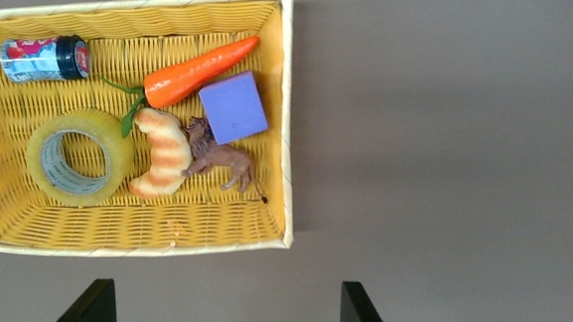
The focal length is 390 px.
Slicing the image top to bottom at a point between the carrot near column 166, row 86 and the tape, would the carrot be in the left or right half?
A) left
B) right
B) right
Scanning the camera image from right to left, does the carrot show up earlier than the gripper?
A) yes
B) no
B) no
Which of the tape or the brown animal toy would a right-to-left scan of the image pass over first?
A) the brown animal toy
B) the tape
A) the brown animal toy
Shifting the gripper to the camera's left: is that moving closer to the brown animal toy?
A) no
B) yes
B) yes
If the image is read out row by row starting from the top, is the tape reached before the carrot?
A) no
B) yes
A) no
